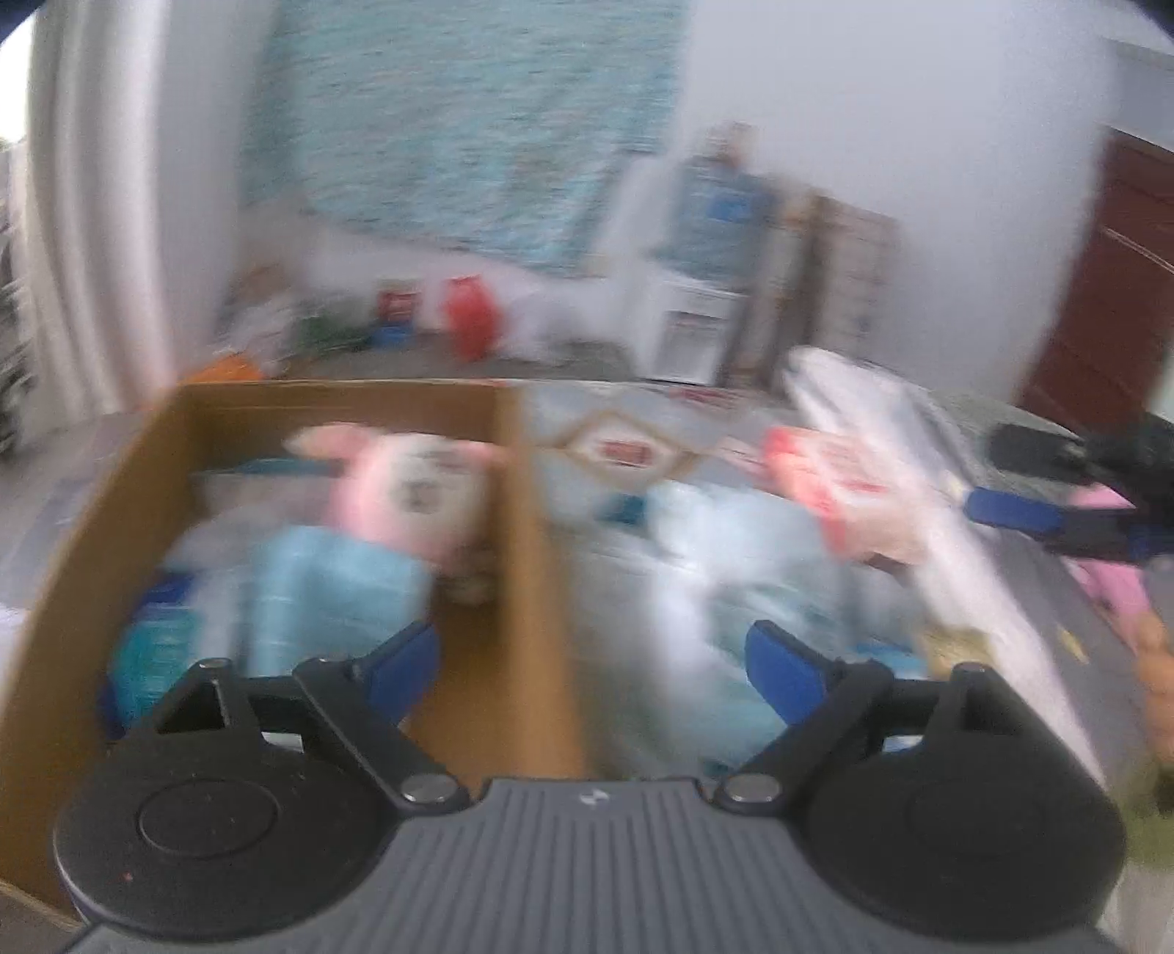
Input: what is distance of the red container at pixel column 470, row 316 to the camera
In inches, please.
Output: about 66in
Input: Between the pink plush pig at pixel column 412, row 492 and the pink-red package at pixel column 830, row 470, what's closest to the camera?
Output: the pink plush pig
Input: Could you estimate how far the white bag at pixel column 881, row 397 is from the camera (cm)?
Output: about 68cm
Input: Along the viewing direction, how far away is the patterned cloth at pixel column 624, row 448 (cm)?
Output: about 59cm
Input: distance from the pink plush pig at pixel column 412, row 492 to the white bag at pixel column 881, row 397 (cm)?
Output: about 64cm
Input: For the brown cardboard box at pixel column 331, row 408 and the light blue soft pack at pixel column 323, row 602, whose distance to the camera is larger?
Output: the brown cardboard box
